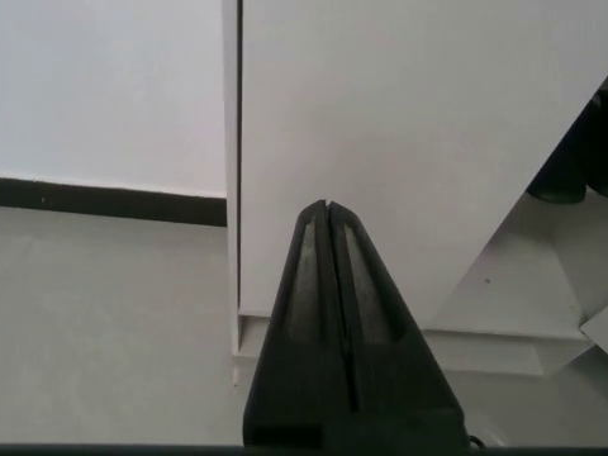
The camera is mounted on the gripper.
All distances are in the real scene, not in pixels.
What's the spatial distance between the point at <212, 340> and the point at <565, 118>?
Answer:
Estimated: 45.5 cm.
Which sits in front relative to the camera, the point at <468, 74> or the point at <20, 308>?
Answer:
The point at <468, 74> is closest.
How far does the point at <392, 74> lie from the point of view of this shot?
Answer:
About 23.2 cm from the camera.
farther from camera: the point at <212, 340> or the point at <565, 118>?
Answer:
The point at <212, 340> is the more distant one.
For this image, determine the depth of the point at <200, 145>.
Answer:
55.6 cm, roughly.
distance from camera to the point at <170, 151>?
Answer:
Looks like 56.6 cm.
